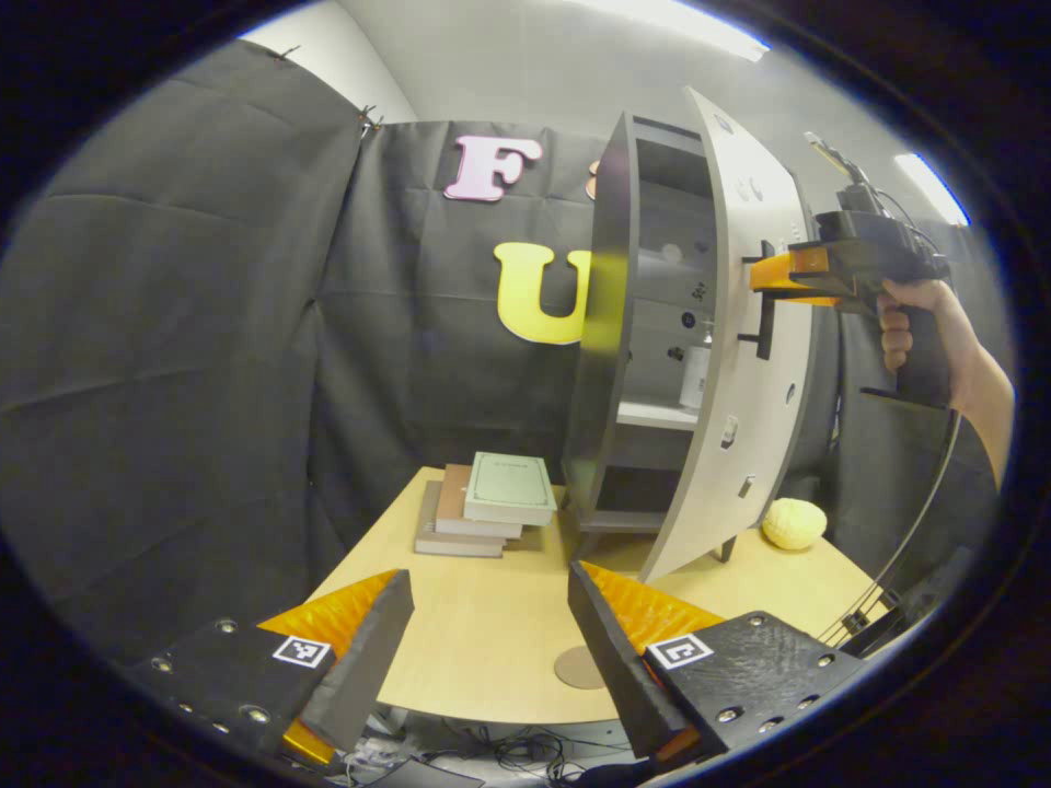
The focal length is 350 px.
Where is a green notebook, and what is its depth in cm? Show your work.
Position in the image: (509, 496)
Opposite edges: (469, 485), (553, 493)
Size in pixels = sqrt((553 - 469)^2 + (493 - 485)^2) = 84 px
True size ≈ 17.2 cm
Distance = focal length * true size / size in pixels = 350 * 17.2 / 84 = 71.7 cm
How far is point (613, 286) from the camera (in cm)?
52.5
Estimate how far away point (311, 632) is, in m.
0.080
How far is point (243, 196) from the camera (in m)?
0.489
